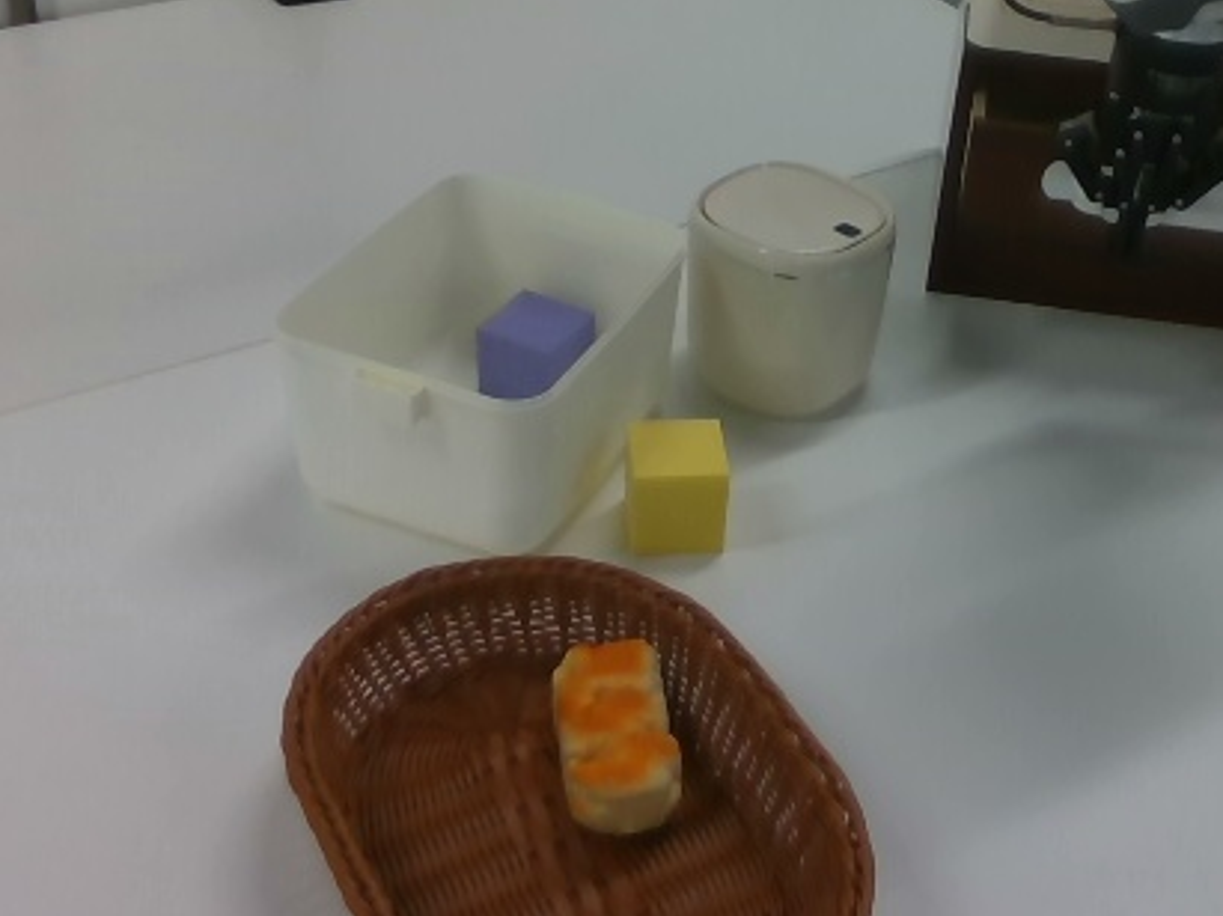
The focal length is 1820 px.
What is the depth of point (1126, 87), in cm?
114.6
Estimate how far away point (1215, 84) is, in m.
1.138
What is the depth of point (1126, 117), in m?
1.173
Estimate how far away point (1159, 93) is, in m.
1.133
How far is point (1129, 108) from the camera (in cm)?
116.9
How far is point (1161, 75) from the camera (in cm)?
112.6
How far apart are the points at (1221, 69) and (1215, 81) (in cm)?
0.8
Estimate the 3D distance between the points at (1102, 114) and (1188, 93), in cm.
6.3
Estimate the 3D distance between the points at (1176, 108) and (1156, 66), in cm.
3.1
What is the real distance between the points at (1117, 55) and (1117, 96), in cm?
2.9
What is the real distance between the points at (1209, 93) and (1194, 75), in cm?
2.0
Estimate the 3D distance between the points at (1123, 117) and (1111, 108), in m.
0.010
